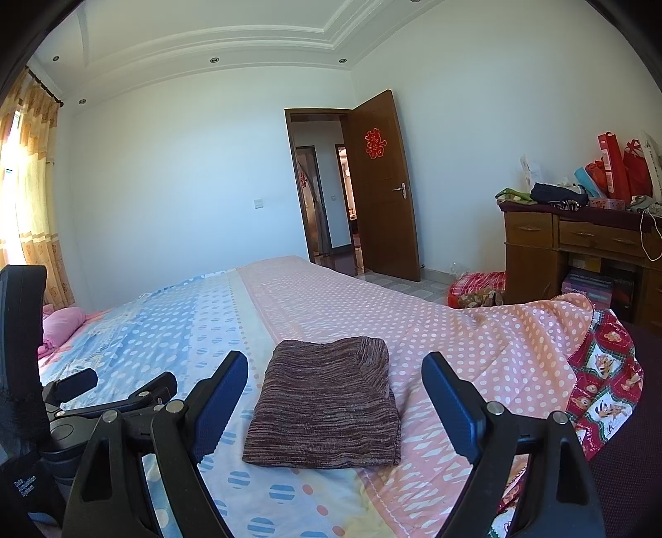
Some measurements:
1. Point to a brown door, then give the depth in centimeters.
(385,186), 251.8 cm
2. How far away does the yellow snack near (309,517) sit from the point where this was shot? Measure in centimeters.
I can't tell, because I don't see any yellow snack.
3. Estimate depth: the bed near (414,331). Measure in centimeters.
49.3 cm
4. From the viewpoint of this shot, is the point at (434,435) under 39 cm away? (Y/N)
Y
